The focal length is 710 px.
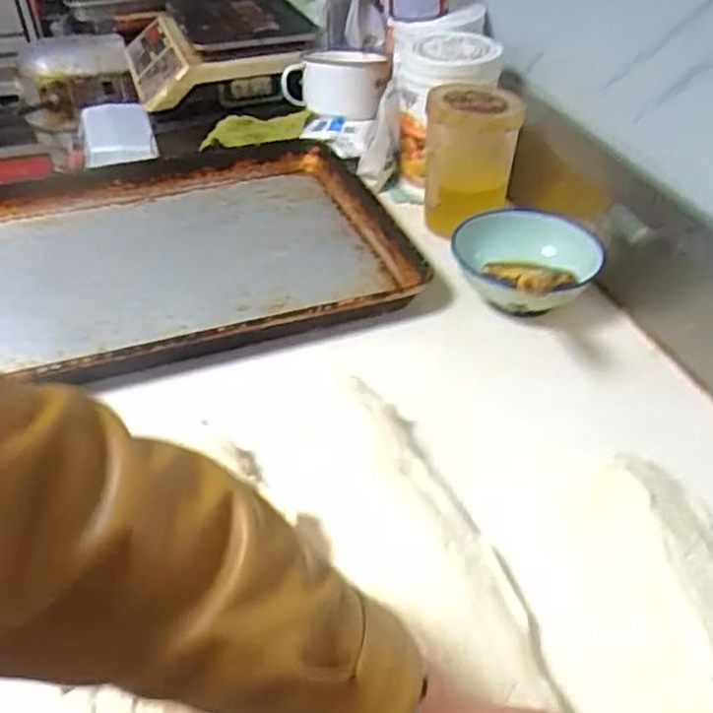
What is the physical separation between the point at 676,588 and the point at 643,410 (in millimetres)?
239

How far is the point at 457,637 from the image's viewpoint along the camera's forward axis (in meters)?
0.47

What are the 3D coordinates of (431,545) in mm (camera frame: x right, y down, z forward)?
(54, 136, 513)

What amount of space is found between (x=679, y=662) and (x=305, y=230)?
2.166 feet

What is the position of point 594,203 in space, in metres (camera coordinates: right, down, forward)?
(0.283, -0.183, 0.848)

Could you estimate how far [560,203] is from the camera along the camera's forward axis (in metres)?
0.87

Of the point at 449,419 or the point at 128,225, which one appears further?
the point at 128,225

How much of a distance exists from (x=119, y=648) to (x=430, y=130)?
0.71 meters

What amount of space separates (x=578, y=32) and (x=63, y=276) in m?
0.84

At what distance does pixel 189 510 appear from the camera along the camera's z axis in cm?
27.5

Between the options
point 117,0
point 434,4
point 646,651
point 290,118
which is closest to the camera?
point 646,651

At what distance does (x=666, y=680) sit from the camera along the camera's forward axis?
1.438ft

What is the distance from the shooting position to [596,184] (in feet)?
2.75

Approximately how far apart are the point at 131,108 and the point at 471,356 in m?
0.89

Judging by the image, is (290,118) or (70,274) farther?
(290,118)

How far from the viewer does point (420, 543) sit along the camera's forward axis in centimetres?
51.6

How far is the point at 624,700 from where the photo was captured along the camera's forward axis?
0.45m

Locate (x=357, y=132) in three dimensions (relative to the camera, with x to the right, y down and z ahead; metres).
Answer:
(0.002, -0.343, 1.089)

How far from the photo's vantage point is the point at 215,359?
732 millimetres

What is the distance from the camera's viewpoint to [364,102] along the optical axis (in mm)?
1181

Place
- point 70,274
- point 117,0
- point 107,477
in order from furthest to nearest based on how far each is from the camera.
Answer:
1. point 117,0
2. point 70,274
3. point 107,477

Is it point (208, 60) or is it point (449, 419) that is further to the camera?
point (208, 60)

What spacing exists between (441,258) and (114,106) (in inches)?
29.21
